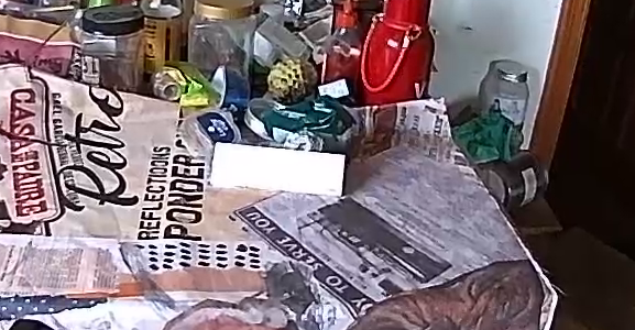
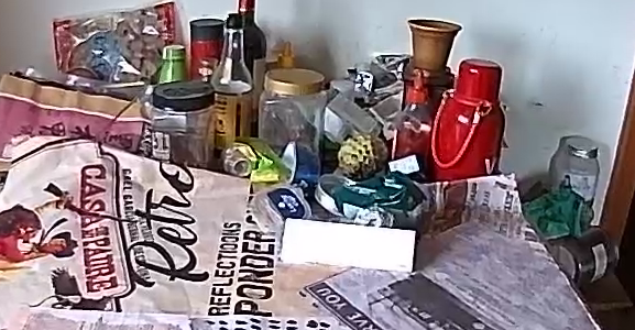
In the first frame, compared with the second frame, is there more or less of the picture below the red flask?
more
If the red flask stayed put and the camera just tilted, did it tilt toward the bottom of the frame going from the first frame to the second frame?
no
